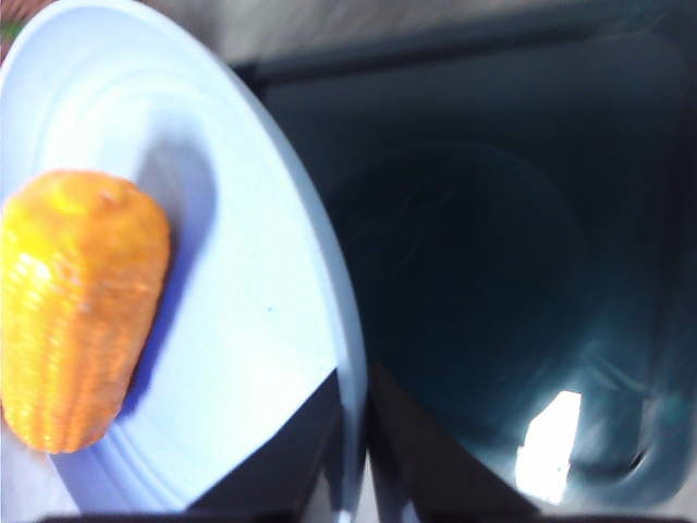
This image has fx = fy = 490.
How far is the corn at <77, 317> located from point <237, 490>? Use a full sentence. The segment joining the corn at <77, 317> and point <237, 490> has a length of 10.0 centimetres.
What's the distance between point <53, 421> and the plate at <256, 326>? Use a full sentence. The straight-line distance between point <53, 421> and the plate at <256, 326> is 8.6 centimetres.
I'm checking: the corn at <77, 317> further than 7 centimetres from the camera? Yep.
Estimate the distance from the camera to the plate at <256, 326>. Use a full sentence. In this image, the depth of the plate at <256, 326> is roughly 14.7 centimetres.
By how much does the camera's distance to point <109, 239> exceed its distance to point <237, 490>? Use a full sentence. Behind point <237, 490>, at a greater camera distance, sits point <109, 239>, by 7.0 centimetres.
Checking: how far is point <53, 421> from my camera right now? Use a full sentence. The camera is separated from point <53, 421> by 17.0 centimetres.
